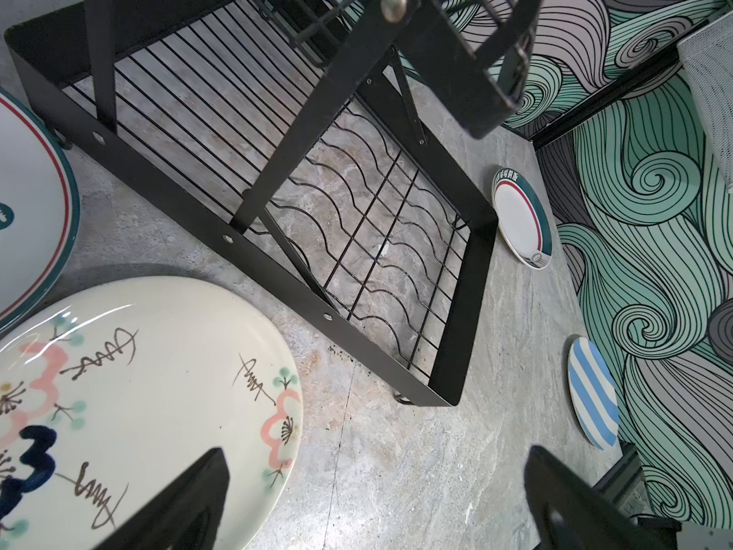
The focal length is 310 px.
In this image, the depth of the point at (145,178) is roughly 0.225 meters.
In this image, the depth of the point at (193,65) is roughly 0.312 meters.
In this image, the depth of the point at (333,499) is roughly 0.279 meters.
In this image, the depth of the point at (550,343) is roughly 0.574 meters.
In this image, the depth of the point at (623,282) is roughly 0.689 meters.
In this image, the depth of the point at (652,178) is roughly 0.649 meters.
